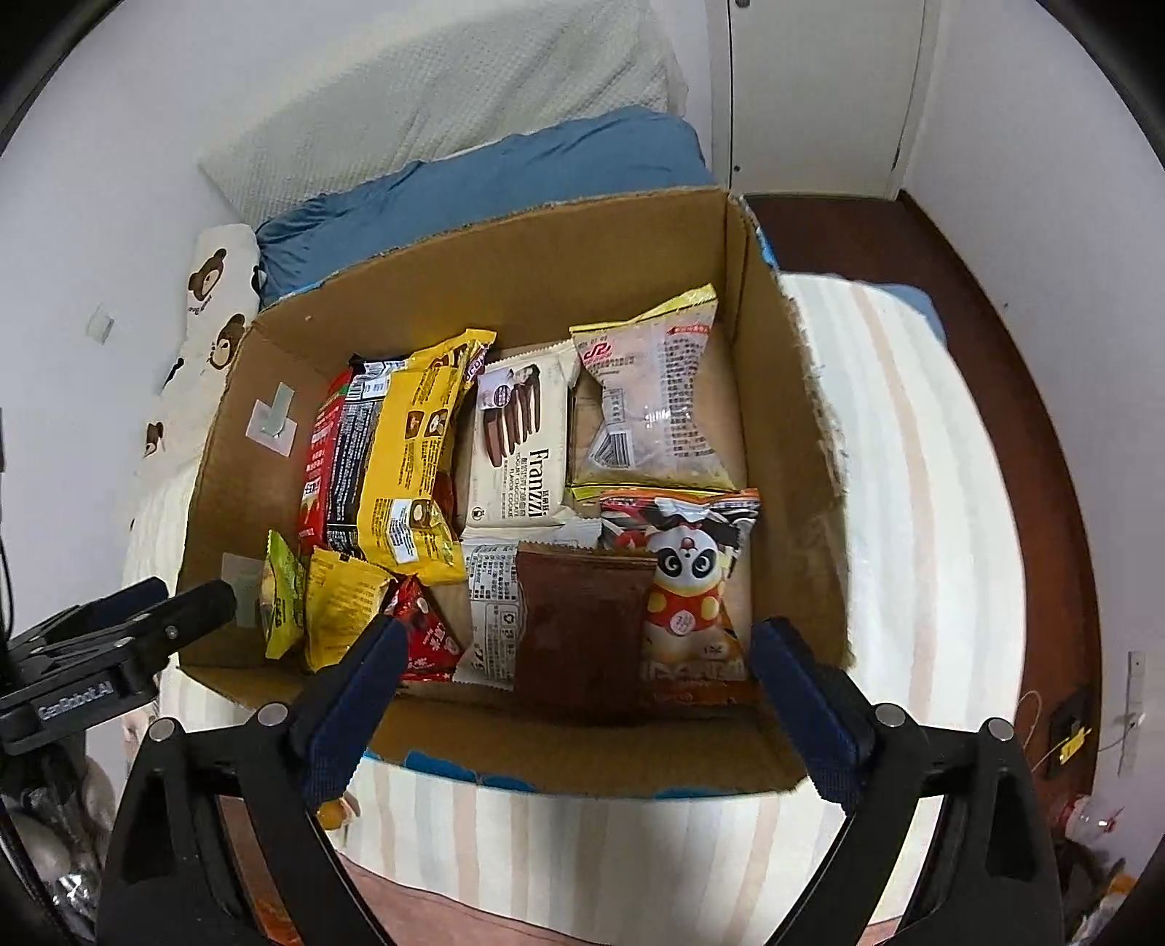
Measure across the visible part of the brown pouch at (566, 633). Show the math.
Actual size: about 5.2 cm
Opposite edges: (525, 630), (642, 639)
Apparent size = sqrt((642 - 525)^2 + (639 - 630)^2) = 117 px
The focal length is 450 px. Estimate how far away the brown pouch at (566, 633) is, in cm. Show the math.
Depth = focal length * actual size / apparent size = 450 * 5.2 / 117 = 20.0 cm
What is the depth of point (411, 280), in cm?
22.9
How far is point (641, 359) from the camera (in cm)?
21.1
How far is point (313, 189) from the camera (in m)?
1.02
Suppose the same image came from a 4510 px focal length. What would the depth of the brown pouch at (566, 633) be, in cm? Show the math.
Depth = focal length * actual size / apparent size = 4510 * 5.2 / 117 = 200.4 cm
